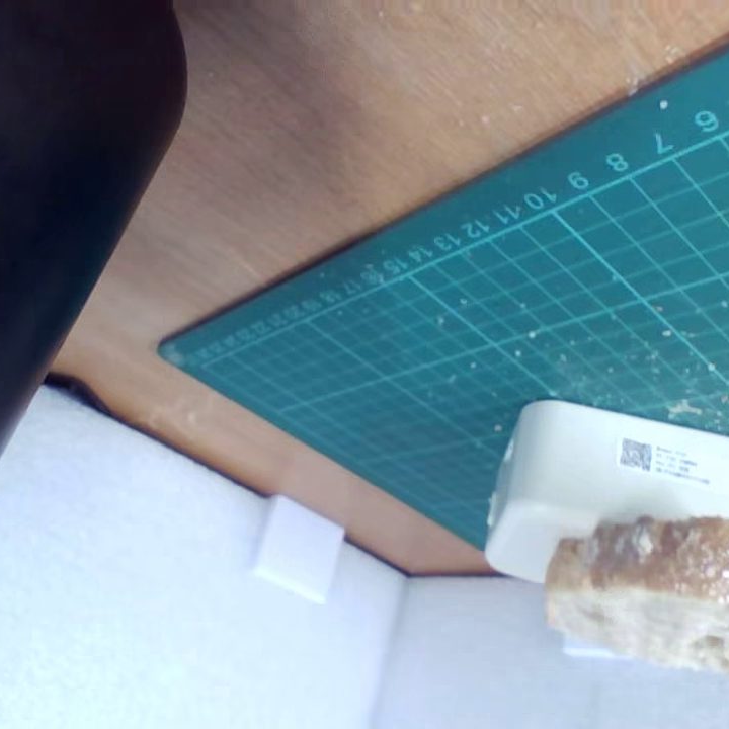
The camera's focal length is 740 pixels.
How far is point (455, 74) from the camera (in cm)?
23.3
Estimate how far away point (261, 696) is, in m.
0.584
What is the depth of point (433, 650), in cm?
63.7
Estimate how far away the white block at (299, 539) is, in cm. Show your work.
Real span: about 6.6 cm
Endpoints: (284, 588), (309, 510)
Span in the image = sqrt((309 - 284)^2 + (588 - 510)^2) = 82 px
Depth = focal length * real span / span in the image = 740 * 6.6 / 82 = 59.6 cm
